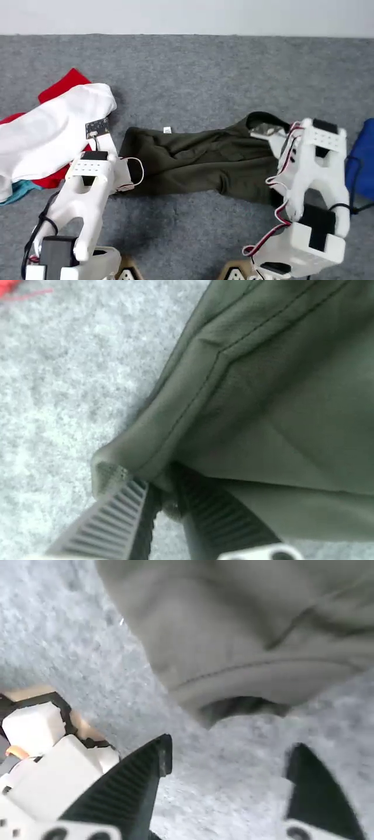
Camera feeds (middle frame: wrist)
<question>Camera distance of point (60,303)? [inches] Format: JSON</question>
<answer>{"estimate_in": 4}</answer>
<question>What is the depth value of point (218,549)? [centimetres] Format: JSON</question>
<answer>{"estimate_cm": 8}</answer>
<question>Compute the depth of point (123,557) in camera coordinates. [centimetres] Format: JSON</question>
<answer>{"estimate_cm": 8}</answer>
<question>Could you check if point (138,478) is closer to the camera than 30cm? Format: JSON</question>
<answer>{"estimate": true}</answer>
